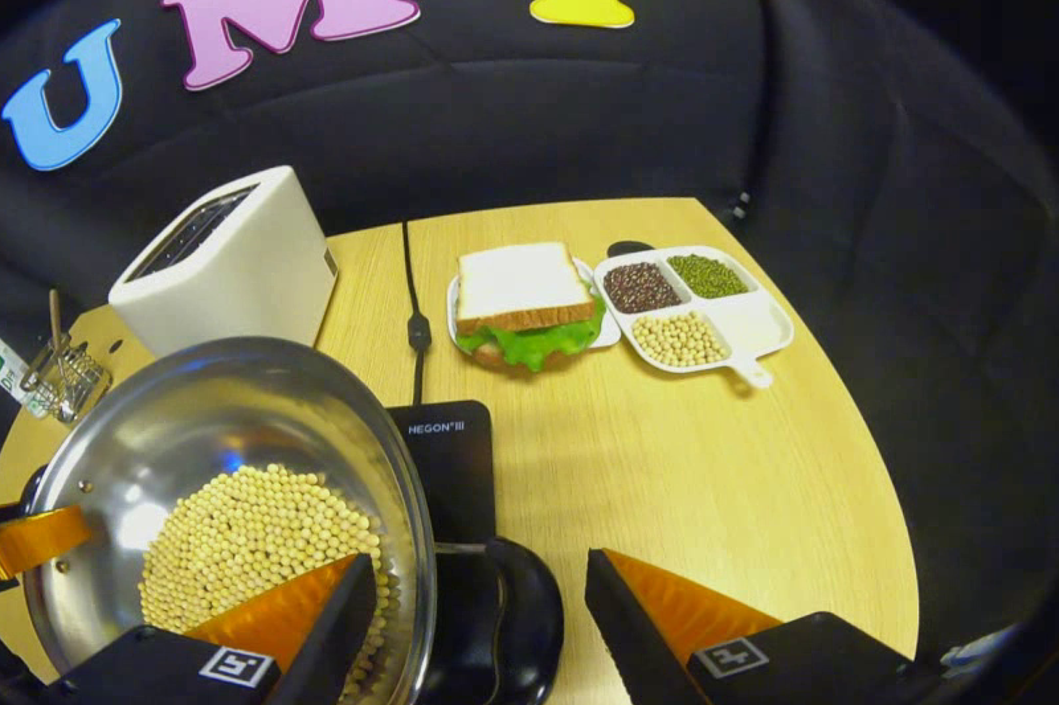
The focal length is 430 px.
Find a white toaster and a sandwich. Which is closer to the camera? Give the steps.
White toaster: pixel (228, 277), depth ~ 26.0 cm
Sandwich: pixel (528, 306), depth ~ 29.5 cm
Compare the depths: 26.0 < 29.5
Closer to the camera: white toaster
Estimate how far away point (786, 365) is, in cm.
27.2
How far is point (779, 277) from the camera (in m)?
0.649
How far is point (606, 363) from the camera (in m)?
0.309
